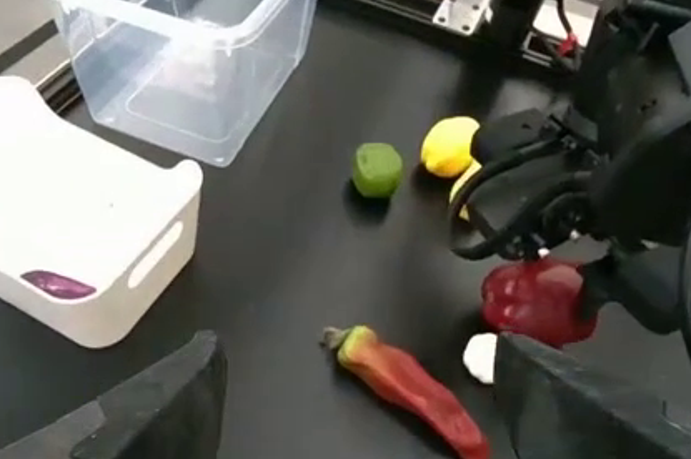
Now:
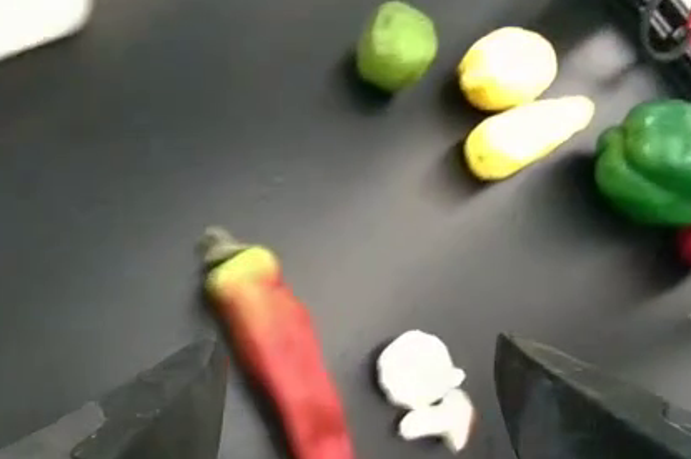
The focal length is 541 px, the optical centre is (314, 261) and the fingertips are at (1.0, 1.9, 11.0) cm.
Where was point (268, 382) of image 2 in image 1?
[401, 402]
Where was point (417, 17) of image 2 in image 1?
[380, 147]
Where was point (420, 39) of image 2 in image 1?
[389, 159]
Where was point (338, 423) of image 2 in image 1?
[457, 407]
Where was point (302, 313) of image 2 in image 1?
[403, 352]
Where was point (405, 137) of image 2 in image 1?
[408, 217]
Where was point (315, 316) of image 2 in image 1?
[412, 350]
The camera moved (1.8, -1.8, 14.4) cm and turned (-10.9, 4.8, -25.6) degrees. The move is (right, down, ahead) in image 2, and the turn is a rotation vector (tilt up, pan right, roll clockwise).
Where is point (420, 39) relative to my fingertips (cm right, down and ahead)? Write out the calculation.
In image 1: (389, 159)
Lens distortion: small
Corrected for the turn = (389, 159) rotated by (10.9, -4.8, 25.6) degrees = (408, 88)
Parallax in y = 88 - 39 = 49 px
Pixels from centre = 88 - 261 = -173 px
Depth = (focal length * move down - pixels from centre * move ahead) / parallax = (541 * (-1.8) - (-173) * 14.4) / 49 = (-973.8 - (-2491.2)) / 49 = 1517.4 / 49 = 31.0 cm
Right of the camera = (x - centre x) * depth / focal length = (420 - 314) * 31.0 / 541 = 6.1 cm
Down from the camera = (y - centre y) * depth / focal length = (39 - 261) * 31.0 / 541 = -12.7 cm
Offset = (right, down, depth) - fingertips = (6.1, -12.7, 31.0) - (1.0, 1.9, 11.0) = (5.1, -14.6, 20.0) cm
If I closed now, would that point be between the fingertips? no
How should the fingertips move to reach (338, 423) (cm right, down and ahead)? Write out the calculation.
In image 1: (457, 407)
Lens distortion: small
Corrected for the turn = (457, 407) rotated by (10.9, -4.8, 25.6) degrees = (355, 337)
Parallax in y = 337 - 423 = -86 px
Pixels from centre = 337 - 261 = 76 px
Depth = (focal length * move down - pixels from centre * move ahead) / parallax = (541 * (-1.8) - 76 * 14.4) / (-86) = (-973.8 - 1094.4) / (-86) = -2068.2 / (-86) = 24.0 cm
Right of the camera = (x - centre x) * depth / focal length = (338 - 314) * 24.0 / 541 = 1.1 cm
Down from the camera = (y - centre y) * depth / focal length = (423 - 261) * 24.0 / 541 = 7.2 cm
Offset = (right, down, depth) - fingertips = (1.1, 7.2, 24.0) - (1.0, 1.9, 11.0) = (0.1, 5.3, 13.0) cm
If I closed now, would that point be between the fingertips? no
